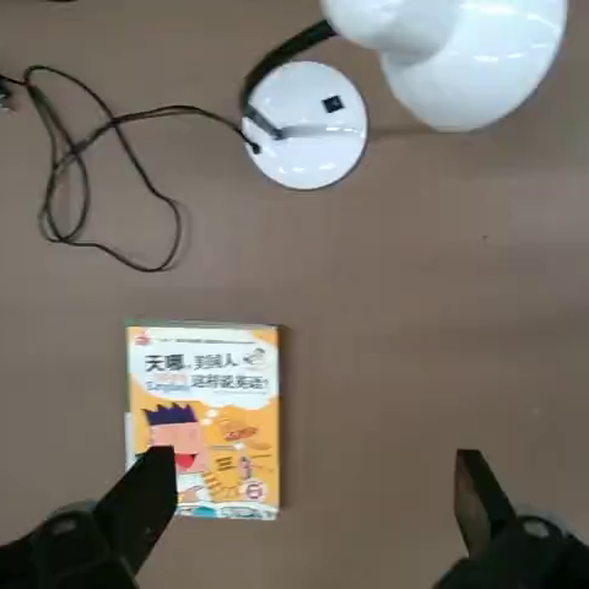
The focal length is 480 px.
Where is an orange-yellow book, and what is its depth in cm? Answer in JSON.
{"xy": [203, 419], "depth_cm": 57.1}
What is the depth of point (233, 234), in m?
0.572
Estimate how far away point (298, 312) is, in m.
0.578
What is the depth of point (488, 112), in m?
0.301
